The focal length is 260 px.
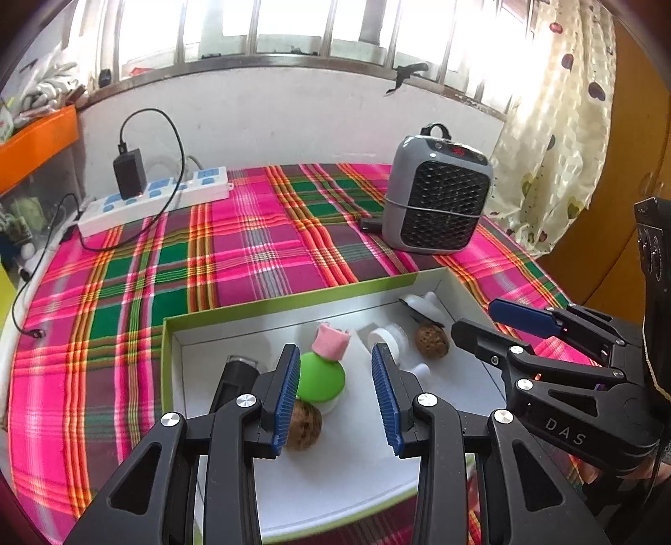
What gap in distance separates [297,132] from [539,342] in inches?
20.61

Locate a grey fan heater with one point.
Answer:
(438, 195)

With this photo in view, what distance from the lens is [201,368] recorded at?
0.531ft

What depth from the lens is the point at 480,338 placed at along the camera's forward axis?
12.7 centimetres

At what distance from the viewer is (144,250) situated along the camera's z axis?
0.784 feet

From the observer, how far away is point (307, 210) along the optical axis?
33.1 centimetres

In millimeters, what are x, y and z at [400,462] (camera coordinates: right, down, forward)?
(42, 114, 135)

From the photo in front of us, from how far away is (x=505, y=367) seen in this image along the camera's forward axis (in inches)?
4.03

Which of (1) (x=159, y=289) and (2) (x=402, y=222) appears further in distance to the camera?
(2) (x=402, y=222)

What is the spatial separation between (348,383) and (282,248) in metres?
0.157

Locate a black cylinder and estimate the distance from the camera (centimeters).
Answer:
(234, 373), 14.3 centimeters

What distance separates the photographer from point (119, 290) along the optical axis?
0.195 metres

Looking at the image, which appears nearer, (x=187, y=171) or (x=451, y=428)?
(x=451, y=428)

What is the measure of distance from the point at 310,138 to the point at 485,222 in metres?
0.373

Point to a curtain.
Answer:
[553, 126]

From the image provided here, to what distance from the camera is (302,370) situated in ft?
0.471

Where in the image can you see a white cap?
(388,337)

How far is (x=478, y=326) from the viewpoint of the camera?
0.130m

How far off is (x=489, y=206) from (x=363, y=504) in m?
0.806

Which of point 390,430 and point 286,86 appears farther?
point 286,86

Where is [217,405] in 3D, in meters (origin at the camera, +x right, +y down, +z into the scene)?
(-0.068, 0.069, 0.127)

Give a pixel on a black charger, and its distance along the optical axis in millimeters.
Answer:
[129, 174], 248 millimeters
